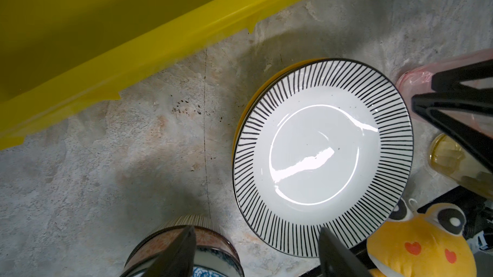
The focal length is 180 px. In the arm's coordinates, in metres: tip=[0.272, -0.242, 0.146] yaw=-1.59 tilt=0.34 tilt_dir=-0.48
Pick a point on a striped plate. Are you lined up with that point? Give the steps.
Striped plate: pixel (324, 151)
Where the gripper would land: (240, 170)
Error right in the picture ~ 0.105 m
Error up in the picture ~ 0.003 m
Picture right, in the arm's axes = (cos(yaw), sin(yaw)) = (cos(-1.59), sin(-1.59)) = (-0.019, -1.000)
Picture up, in the arm's axes = (-sin(yaw), cos(yaw)) = (1.000, -0.019)
Move = error right * picture right + error up * picture up = 0.105 * (-0.019, -1.000) + 0.003 * (1.000, -0.019) = (0.001, -0.105) m
Goal = tip + move = (0.272, -0.242) + (0.001, -0.105) = (0.273, -0.347) m
Distance to move = sqrt(0.001**2 + (-0.105)**2) = 0.105 m
Lined up (within 0.02 m)? 0.105 >= 0.02, so no
